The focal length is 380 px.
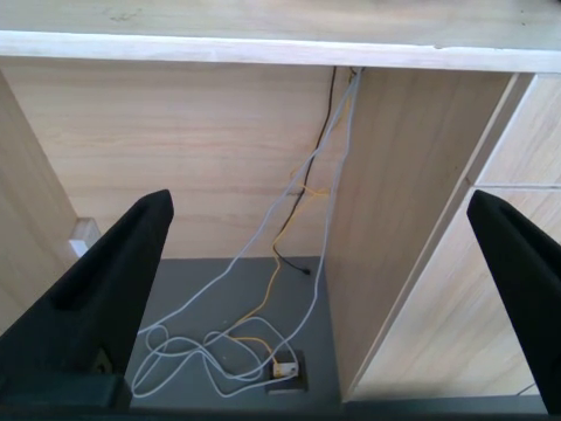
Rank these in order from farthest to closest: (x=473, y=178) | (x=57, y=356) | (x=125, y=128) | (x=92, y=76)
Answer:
(x=125, y=128), (x=92, y=76), (x=473, y=178), (x=57, y=356)

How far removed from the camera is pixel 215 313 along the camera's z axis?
1160 millimetres

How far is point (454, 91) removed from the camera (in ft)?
1.408

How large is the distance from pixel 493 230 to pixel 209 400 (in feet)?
3.500

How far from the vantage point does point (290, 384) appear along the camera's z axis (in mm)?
1035

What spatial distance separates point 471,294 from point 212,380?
0.749 m

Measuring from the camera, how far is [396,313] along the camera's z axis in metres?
0.609

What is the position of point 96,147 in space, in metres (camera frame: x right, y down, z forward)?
(-0.445, -0.151, 0.963)

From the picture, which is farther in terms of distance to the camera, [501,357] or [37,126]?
[37,126]

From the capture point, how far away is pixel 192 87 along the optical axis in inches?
33.46

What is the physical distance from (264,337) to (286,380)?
136 millimetres

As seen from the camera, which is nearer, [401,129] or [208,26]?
[208,26]

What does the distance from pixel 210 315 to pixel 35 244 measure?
0.490 m

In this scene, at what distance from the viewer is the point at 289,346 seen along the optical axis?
1.094 meters

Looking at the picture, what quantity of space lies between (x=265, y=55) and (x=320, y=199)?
0.816 meters

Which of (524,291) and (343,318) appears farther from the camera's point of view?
(343,318)

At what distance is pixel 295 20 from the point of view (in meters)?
0.310

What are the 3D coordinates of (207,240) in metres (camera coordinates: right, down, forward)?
(-0.226, 0.095, 1.224)

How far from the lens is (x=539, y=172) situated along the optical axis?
1.260 ft

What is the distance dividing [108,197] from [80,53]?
2.844 ft

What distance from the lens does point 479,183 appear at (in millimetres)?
393

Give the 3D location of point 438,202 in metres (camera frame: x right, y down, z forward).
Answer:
(0.193, -0.009, 0.465)

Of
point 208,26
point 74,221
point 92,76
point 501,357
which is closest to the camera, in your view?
point 208,26
